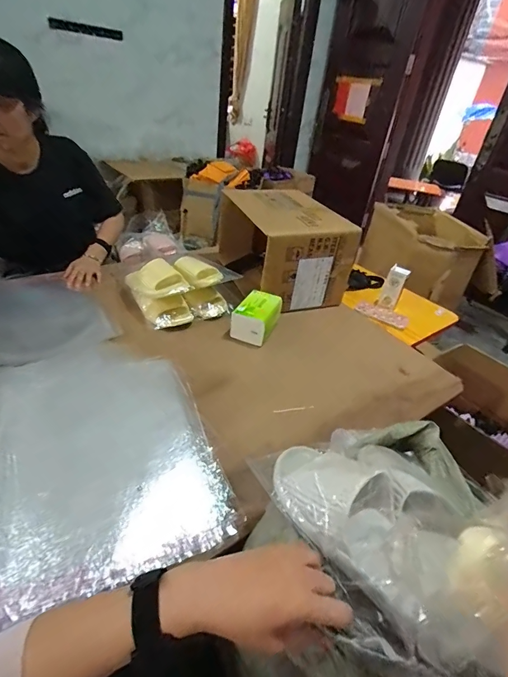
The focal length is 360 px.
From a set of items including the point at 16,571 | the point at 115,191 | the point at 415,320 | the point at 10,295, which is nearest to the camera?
the point at 16,571

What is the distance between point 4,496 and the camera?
49.6 cm

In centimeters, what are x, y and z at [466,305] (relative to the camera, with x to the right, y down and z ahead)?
(118.2, -18.2, 198.6)

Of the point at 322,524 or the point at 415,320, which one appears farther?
the point at 415,320

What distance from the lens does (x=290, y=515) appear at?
0.411 metres

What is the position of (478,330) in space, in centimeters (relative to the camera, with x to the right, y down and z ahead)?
(126.9, -4.3, 202.5)

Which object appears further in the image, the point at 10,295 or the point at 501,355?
the point at 501,355

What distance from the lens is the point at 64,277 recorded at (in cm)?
101.7

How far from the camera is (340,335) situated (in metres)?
1.026

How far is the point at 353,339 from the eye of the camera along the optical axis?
1.030 m

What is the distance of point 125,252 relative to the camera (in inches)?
50.88

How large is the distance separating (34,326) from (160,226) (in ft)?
2.575

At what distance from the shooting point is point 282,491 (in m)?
0.435

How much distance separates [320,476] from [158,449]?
0.297m

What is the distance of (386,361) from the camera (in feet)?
3.393

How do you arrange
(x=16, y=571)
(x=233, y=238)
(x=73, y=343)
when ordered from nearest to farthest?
(x=16, y=571) → (x=73, y=343) → (x=233, y=238)

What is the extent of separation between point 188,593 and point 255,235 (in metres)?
1.085

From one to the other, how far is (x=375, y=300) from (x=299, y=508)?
0.882 meters

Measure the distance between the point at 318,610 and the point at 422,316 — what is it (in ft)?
3.279

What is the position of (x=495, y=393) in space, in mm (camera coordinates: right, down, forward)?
(753, 172, 1115)

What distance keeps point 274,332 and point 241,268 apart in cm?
34.2

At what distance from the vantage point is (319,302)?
1.034 m

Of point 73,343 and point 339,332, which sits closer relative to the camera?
point 73,343
